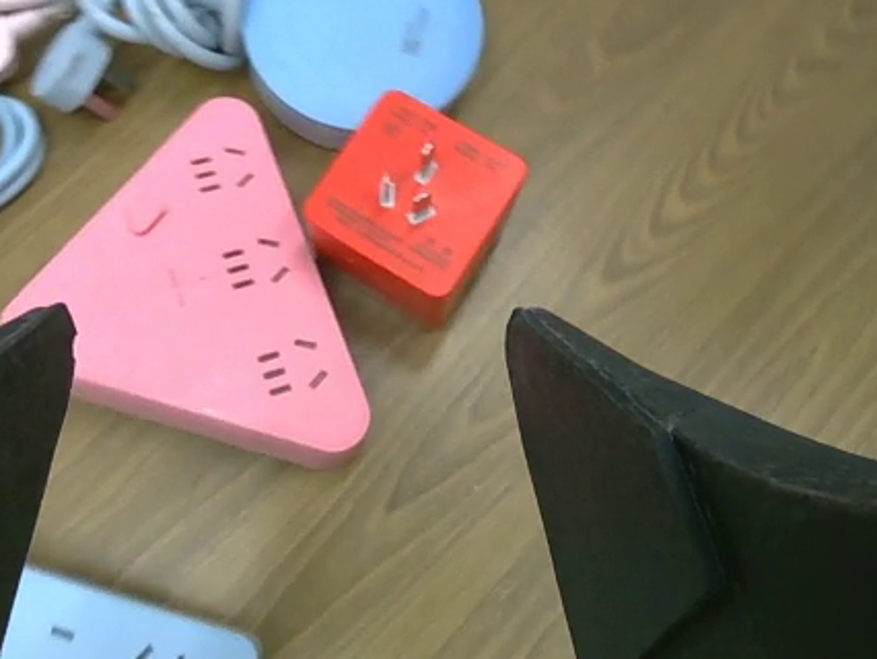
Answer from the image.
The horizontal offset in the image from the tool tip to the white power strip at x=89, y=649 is 3 inches left.
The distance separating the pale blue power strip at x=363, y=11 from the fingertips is 9 inches.
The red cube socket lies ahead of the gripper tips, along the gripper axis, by 4 inches.
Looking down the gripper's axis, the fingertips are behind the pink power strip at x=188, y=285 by 3 inches.
